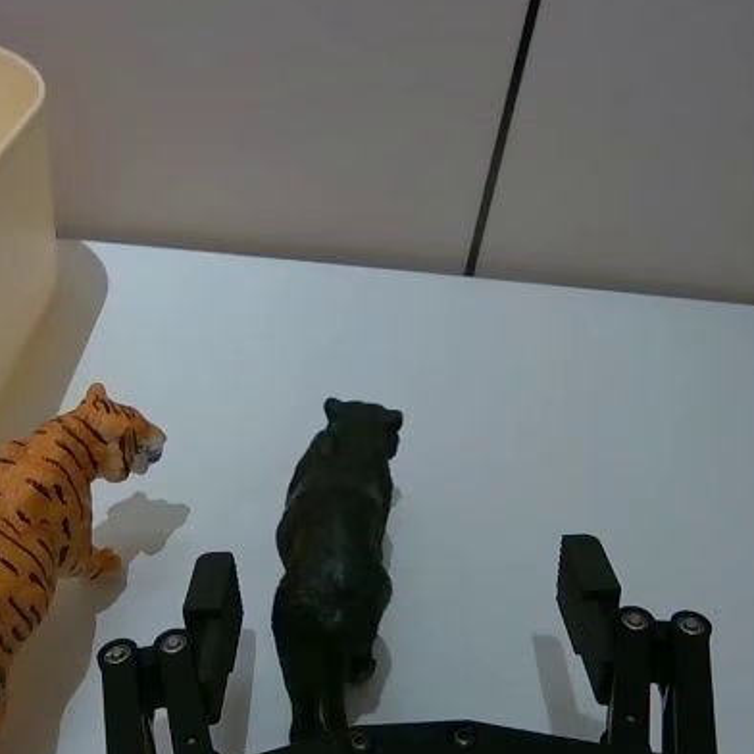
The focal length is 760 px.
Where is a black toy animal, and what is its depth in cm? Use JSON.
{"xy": [333, 593], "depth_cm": 15.1}
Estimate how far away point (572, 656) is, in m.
0.211
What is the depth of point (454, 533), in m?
0.239
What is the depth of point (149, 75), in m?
0.277
